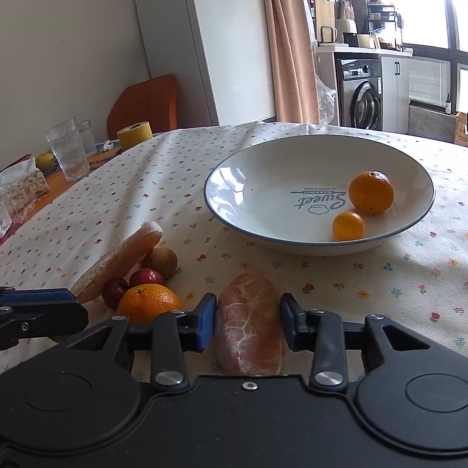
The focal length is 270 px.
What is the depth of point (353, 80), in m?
1.426
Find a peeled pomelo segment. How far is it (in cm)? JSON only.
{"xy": [249, 321], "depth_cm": 11.5}
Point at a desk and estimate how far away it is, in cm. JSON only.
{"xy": [460, 278], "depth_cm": 15.2}
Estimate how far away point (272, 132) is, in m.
0.450
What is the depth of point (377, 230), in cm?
20.1
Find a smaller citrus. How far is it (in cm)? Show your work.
Pixel: (348, 225)
Opposite edges: (331, 228), (365, 224)
Size in pixels = √((365 − 331)² + (228 − 224)²) = 34 px
Actual size ≈ 2.5 cm
Depth = focal length × actual size / size in pixels = 270 × 2.5 / 34 = 19.9 cm
